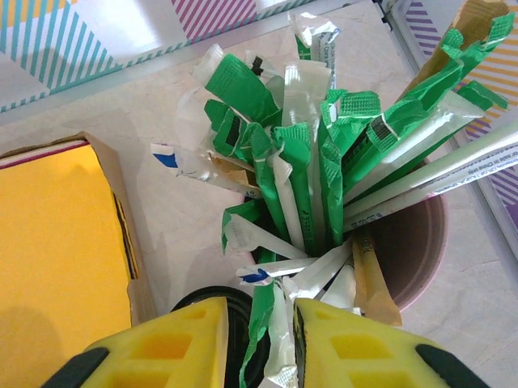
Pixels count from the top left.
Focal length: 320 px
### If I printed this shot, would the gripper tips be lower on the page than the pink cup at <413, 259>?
Yep.

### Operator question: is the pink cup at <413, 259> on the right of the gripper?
Yep.

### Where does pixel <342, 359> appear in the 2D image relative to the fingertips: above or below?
Pixel <342, 359> appears below the fingertips in the 2D image.

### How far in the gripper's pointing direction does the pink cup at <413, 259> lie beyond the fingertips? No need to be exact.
3 inches along the approach axis.

